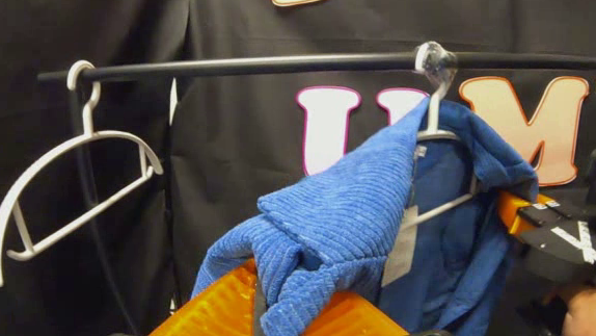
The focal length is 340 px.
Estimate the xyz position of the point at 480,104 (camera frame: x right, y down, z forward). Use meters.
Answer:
(0.407, -0.140, 0.645)

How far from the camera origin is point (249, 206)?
845 mm

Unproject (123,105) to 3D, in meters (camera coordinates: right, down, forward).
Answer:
(-0.376, -0.140, 0.631)

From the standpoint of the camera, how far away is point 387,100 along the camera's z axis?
0.73 m

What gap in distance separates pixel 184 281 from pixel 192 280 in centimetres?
3.4

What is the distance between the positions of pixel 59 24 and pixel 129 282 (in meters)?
0.73

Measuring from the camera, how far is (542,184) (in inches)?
25.54

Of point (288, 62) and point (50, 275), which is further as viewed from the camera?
point (50, 275)

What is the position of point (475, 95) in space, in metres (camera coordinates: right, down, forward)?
(0.395, -0.163, 0.644)

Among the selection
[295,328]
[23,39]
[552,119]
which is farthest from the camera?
[552,119]

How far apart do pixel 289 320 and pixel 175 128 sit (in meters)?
0.79

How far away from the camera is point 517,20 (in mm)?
584

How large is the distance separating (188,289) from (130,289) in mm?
188

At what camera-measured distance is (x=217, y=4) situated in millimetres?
765

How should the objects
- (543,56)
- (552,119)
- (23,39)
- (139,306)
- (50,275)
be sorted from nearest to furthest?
(543,56)
(23,39)
(50,275)
(552,119)
(139,306)

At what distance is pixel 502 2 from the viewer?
0.58 m

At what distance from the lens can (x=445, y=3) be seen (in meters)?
0.62

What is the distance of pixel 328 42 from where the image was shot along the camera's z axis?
73.1 centimetres

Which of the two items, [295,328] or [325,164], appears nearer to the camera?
[295,328]

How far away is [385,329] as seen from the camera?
0.09 metres

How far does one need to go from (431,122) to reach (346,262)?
0.726 ft

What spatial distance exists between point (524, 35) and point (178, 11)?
0.87m

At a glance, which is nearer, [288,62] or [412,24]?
[288,62]
